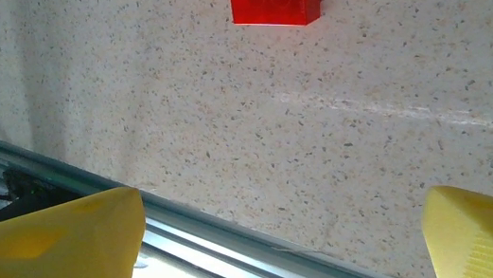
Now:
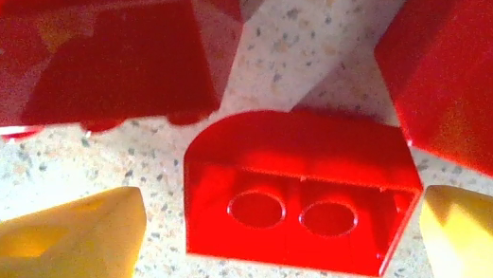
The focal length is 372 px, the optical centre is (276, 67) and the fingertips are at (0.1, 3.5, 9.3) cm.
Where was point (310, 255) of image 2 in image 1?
[277, 17]
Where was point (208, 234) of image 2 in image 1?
[241, 13]
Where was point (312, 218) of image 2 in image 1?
out of view
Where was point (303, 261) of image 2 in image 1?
[275, 21]
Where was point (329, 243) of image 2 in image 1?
[283, 10]
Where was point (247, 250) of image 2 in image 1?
[255, 19]
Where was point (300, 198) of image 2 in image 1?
out of view
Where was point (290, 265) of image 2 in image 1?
[271, 23]
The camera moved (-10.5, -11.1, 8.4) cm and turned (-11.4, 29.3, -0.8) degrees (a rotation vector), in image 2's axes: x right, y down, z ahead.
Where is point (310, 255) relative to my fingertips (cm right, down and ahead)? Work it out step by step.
Match in image 1: (277, 17)
Lens distortion: small
Corrected for the turn = (277, 17) rotated by (11.4, -29.3, 0.8) degrees = (63, -79)
Disparity in y = -79 - 255 = -334 px
Pixels from centre = -79 - 67 = -146 px
Depth = (focal length * move down - pixels from centre * move ahead) / disparity = (372 * (-11.1) - (-146) * 8.4) / (-334) = (-4129.2 - (-1226.4)) / (-334) = -2902.8 / (-334) = 8.7 cm
Right of the camera = (x - centre x) * depth / focal length = (310 - 276) * 8.7 / 372 = 0.8 cm
Down from the camera = (y - centre y) * depth / focal length = (255 - 67) * 8.7 / 372 = 4.4 cm
From the fingertips = (right, down, depth) - fingertips = (0.8, 4.4, 8.7) - (0.1, 3.5, 9.3) = (0.7, 0.9, -0.6) cm
Would the fingertips close on that exact spot? yes
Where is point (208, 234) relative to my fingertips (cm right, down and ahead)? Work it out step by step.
Match in image 1: (241, 13)
Lens distortion: small
Corrected for the turn = (241, 13) rotated by (11.4, -29.3, 0.8) degrees = (10, -91)
Disparity in y = -91 - 234 = -325 px
Pixels from centre = -91 - 67 = -158 px
Depth = (focal length * move down - pixels from centre * move ahead) / disparity = (372 * (-11.1) - (-158) * 8.4) / (-325) = (-4129.2 - (-1327.2)) / (-325) = -2802 / (-325) = 8.6 cm
Right of the camera = (x - centre x) * depth / focal length = (208 - 276) * 8.6 / 372 = -1.6 cm
Down from the camera = (y - centre y) * depth / focal length = (234 - 67) * 8.6 / 372 = 3.9 cm
From the fingertips = (right, down, depth) - fingertips = (-1.6, 3.9, 8.6) - (0.1, 3.5, 9.3) = (-1.7, 0.4, -0.7) cm
Would the fingertips close on that exact spot? yes
